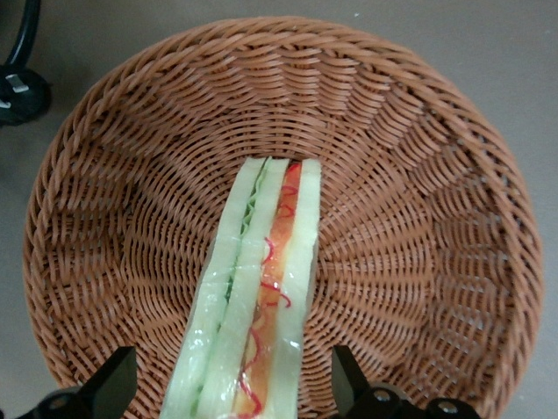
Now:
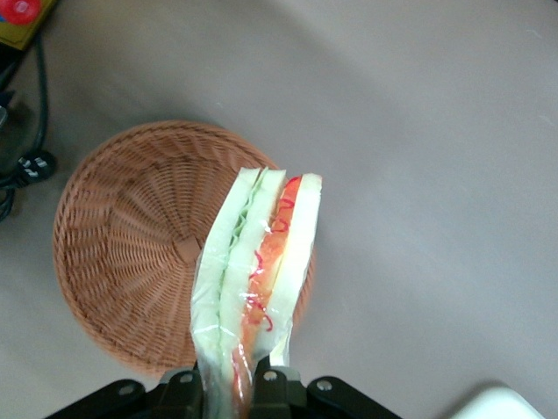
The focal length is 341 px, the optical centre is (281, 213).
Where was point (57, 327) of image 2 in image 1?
[25, 366]
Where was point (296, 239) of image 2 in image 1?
moved
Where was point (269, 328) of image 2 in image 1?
moved
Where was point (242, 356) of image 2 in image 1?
moved
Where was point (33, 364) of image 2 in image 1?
out of view
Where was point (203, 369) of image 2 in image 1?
on the gripper
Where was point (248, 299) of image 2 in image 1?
moved
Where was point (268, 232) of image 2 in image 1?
moved
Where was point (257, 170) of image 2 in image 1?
moved
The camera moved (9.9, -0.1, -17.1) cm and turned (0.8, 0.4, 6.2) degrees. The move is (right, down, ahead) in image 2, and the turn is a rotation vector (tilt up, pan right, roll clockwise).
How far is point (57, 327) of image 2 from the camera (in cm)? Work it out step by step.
Match in image 1: (25, 366)
Lens distortion: small
Corrected for the turn = (25, 366) rotated by (-0.8, -0.4, -6.2) degrees = (38, 400)
Disparity in y = 400 - 327 = 73 px
Pixels from centre = 400 - 213 = 187 px
Depth = (focal length * move down - pixels from centre * move ahead) / disparity = (341 * (-0.1) - 187 * (-17.1)) / 73 = (-34.1 - (-3197.7)) / 73 = 3163.6 / 73 = 43.3 cm
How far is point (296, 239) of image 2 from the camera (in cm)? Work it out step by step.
Match in image 1: it moved, so can't triangulate
Estimated depth: about 14.9 cm
